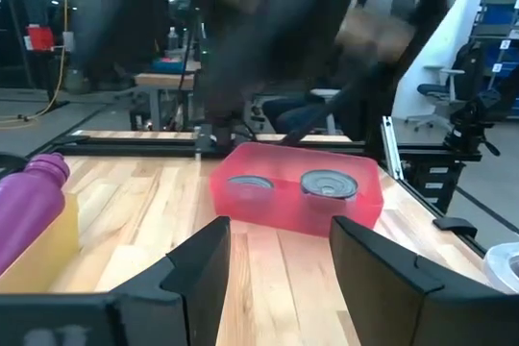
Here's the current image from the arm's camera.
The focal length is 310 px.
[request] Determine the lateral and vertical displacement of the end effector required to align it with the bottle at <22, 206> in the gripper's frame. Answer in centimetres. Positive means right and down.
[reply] [-25.9, +8.6]
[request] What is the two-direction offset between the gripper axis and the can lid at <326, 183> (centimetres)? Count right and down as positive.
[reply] [+9.2, +11.3]
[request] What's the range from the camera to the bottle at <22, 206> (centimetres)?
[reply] 32.6
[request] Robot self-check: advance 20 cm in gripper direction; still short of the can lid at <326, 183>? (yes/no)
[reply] yes
